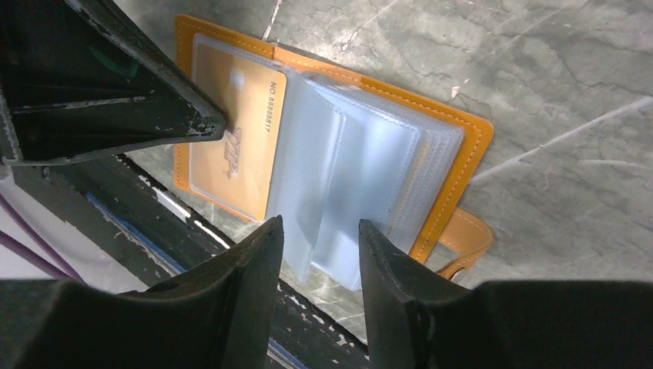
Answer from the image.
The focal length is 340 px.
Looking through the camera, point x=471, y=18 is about 12 centimetres away.
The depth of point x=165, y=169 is 23 centimetres.
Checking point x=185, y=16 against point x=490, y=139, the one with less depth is point x=490, y=139.
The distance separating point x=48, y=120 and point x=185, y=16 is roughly 8 centimetres.
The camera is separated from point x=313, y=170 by 15 centimetres.
